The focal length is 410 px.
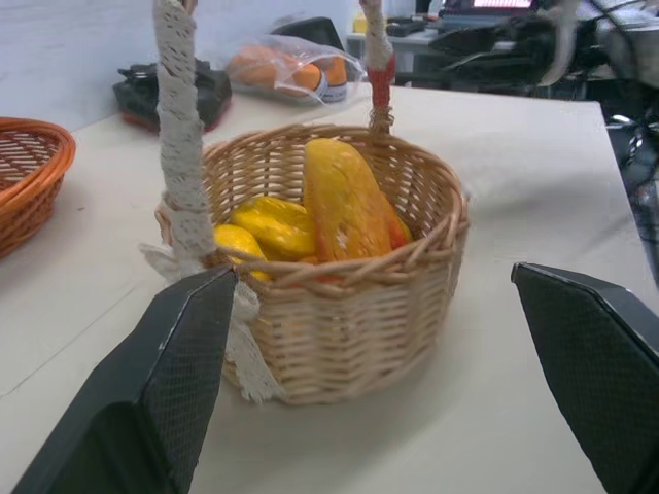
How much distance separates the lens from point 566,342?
80mm

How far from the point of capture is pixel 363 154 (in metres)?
0.330

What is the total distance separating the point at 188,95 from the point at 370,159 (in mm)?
201

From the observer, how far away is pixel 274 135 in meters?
0.336

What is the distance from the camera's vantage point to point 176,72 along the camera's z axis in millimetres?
141

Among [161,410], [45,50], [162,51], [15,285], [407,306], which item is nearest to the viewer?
[161,410]

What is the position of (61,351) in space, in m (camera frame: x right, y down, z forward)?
(-0.177, 0.068, 0.268)

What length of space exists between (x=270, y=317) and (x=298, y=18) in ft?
3.515

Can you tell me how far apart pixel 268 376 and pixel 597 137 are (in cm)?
61.9

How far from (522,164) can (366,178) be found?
0.348m

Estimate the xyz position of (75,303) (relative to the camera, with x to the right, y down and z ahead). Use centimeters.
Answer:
(-19.1, 4.1, 30.6)

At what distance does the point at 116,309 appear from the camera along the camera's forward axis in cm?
30.3

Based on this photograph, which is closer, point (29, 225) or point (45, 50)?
point (29, 225)

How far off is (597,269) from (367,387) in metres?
0.243

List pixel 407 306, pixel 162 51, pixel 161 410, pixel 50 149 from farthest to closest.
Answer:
pixel 50 149 → pixel 407 306 → pixel 162 51 → pixel 161 410

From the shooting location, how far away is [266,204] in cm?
31.0

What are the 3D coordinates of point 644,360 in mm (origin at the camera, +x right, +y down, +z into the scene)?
(48, 17, 60)

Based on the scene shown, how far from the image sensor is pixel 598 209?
421 mm

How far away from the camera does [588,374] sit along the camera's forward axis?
0.241ft

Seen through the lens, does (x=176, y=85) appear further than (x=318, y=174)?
No

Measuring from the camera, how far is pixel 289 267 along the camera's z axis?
178 millimetres

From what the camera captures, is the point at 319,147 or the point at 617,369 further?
the point at 319,147

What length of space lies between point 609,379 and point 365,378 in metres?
0.168
